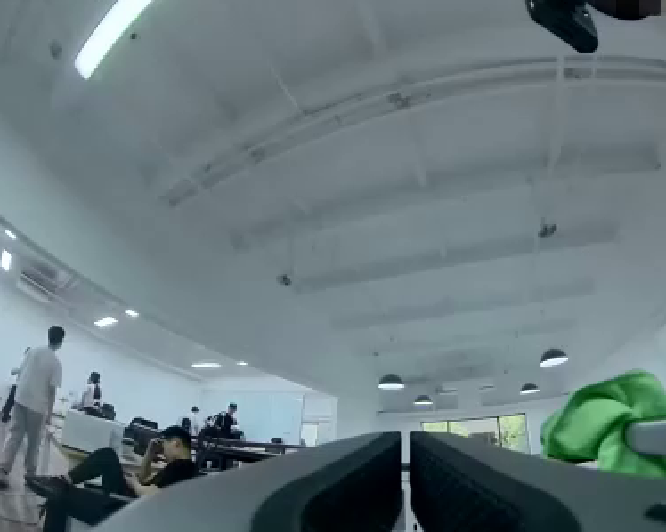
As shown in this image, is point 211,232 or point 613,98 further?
point 211,232

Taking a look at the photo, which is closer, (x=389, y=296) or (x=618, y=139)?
(x=618, y=139)

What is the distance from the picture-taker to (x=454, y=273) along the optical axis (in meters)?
3.88

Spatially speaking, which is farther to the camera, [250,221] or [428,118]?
[250,221]

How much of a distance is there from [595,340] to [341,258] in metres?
5.95

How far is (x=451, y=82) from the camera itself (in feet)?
5.77

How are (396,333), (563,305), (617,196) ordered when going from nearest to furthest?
(617,196) < (563,305) < (396,333)

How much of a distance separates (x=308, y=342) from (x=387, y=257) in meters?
2.46

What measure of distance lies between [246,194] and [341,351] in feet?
13.47

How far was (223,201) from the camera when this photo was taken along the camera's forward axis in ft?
10.91

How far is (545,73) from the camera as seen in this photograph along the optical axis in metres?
1.44

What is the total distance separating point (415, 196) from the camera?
286.3cm

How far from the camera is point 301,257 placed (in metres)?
4.16

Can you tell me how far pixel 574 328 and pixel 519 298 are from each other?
1980 millimetres

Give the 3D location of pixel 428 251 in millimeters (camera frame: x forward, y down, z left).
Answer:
(3689, -225, -1359)

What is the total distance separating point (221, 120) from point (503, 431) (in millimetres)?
7906

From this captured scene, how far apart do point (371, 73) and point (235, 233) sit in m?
2.75

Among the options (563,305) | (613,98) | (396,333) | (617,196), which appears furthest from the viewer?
(396,333)

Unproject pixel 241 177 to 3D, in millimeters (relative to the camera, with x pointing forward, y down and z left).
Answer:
(3000, -994, 1041)

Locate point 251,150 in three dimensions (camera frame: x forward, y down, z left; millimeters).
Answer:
(2475, -1078, 778)

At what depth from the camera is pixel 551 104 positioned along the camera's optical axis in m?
1.69

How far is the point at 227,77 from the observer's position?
6.756ft

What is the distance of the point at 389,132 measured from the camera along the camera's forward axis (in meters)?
2.36
